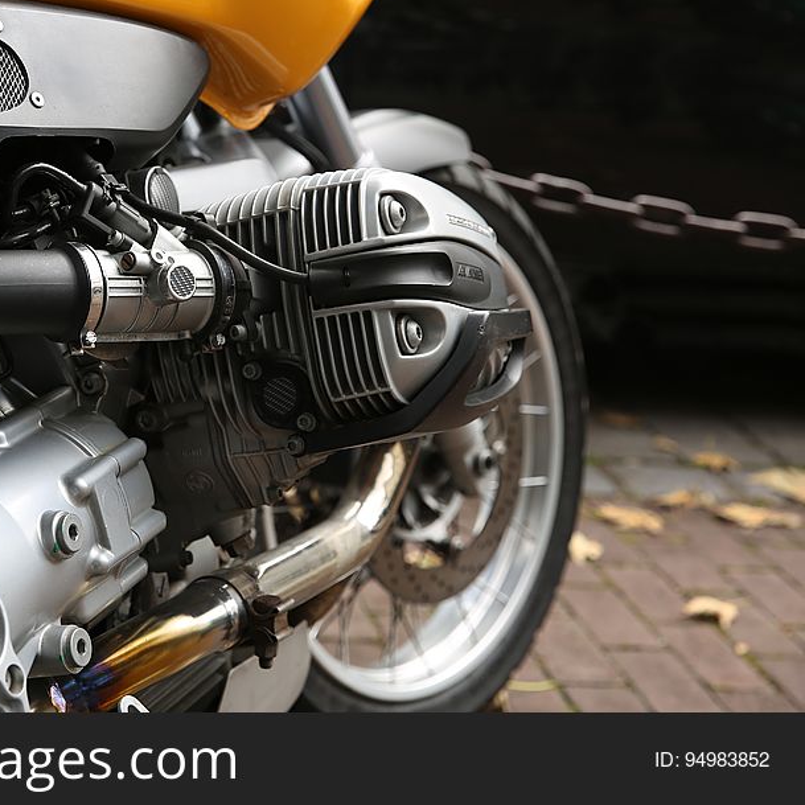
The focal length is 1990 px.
Between the black rubber intake hose at (x=8, y=292) and the engine casing at (x=335, y=340), the distance is 0.3 m.
Comparing how far the black rubber intake hose and the chrome exhaust pipe at (x=243, y=592) are from the camera, the nearer is the black rubber intake hose.
The distance of the chrome exhaust pipe at (x=243, y=592) from the brake rotor at (x=448, y=524) is about 0.6 m.
